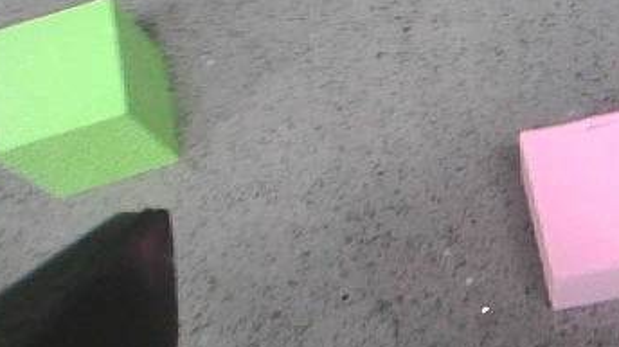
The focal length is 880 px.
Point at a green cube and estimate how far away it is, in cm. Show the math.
Pixel: (74, 80)
Edges: (48, 16), (99, 185)
Apparent size = √((99 - 48)² + (185 - 16)²) = 177 px
Real size ≈ 8.2 cm
Distance = focal length × real size / apparent size = 880 × 8.2 / 177 = 40.8 cm
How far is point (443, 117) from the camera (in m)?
0.418
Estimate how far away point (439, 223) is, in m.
0.395
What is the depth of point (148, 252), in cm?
9.8
